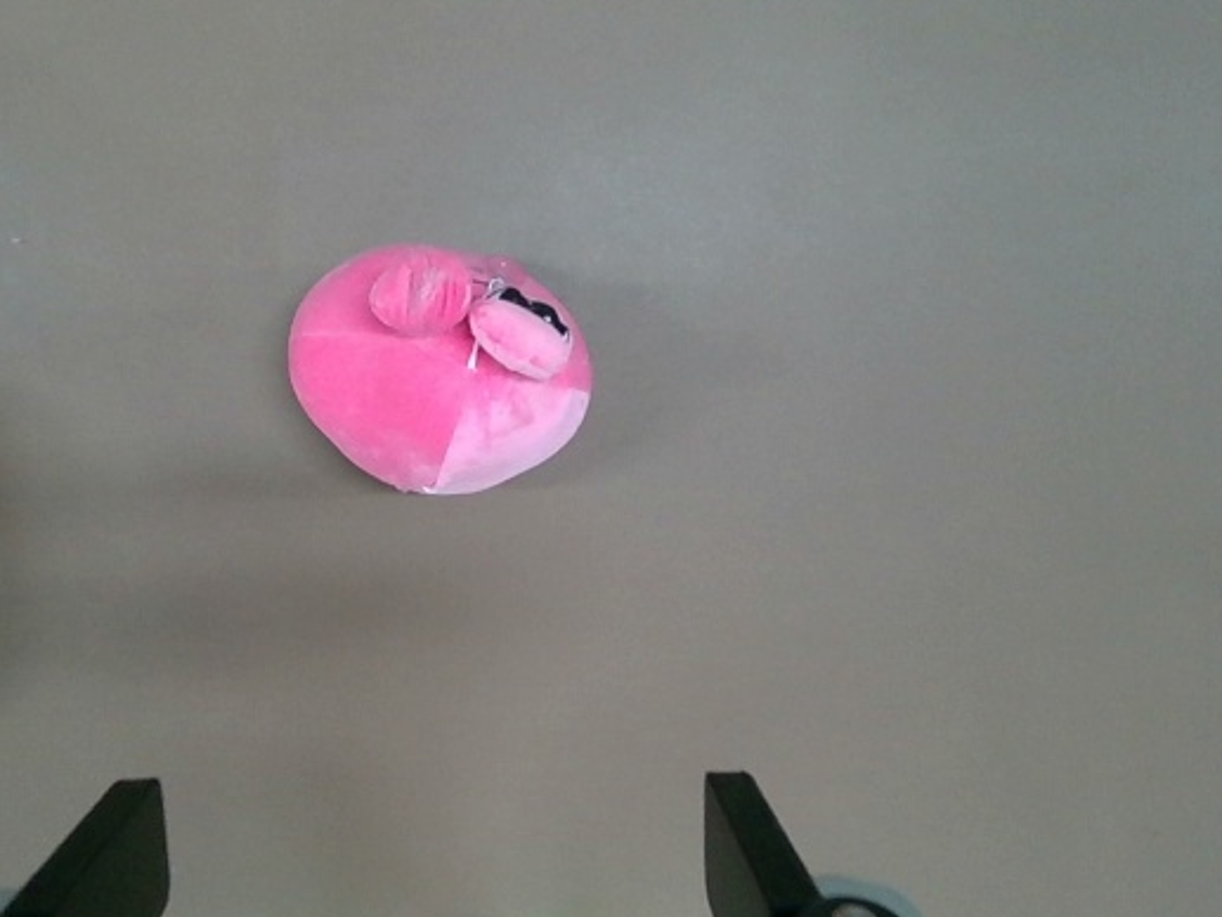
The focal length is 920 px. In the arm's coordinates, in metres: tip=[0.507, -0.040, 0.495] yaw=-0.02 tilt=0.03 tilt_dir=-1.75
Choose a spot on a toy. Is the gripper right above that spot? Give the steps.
Toy: pixel (436, 362)
Spot straight below the gripper: (475, 469)
Gap right in the picture ≈ -0.020 m
Gap up in the picture ≈ 0.064 m
Picture right, in the arm's axes = (cos(yaw), sin(yaw)) = (cos(-0.02), sin(-0.02)) = (1.000, -0.020)
Picture up, in the arm's axes = (-sin(yaw), cos(yaw)) = (0.020, 1.000)
Move = gap right × picture right + gap up × picture up = -0.020 × (1.000, -0.020) + 0.064 × (0.020, 1.000) = (-0.019, 0.064) m
Target = tip + move = (0.507, -0.040) + (-0.019, 0.064) = (0.488, 0.024) m
Distance to move = √((-0.019)² + 0.064²) = 0.067 m
Lined up (within 0.02 m)? 0.067 ≥ 0.02, so no
